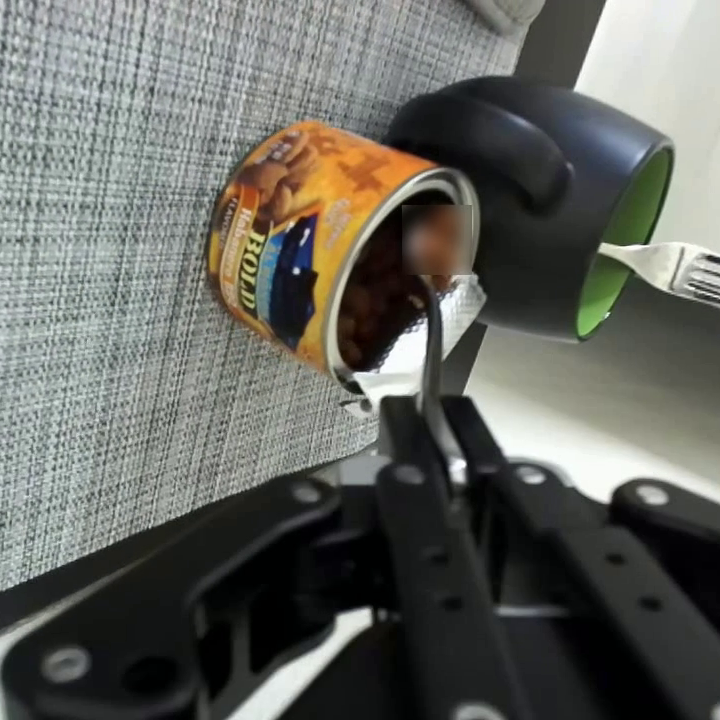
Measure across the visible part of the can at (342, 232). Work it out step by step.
Physical size ≈ 7.2 cm
Edge pixels: (273, 341), (395, 150)
Size in the image = √((395 - 273)² + (341 - 150)²) = 227 px
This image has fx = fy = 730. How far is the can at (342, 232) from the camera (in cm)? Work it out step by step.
Depth = focal length · physical size / size in the image = 730 · 7.2 / 227 = 23.2 cm
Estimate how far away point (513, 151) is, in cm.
25.7
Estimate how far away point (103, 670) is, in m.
0.083
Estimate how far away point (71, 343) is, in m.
0.232
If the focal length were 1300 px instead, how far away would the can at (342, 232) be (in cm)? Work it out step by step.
Depth = focal length · physical size / size in the image = 1300 · 7.2 / 227 = 41.2 cm
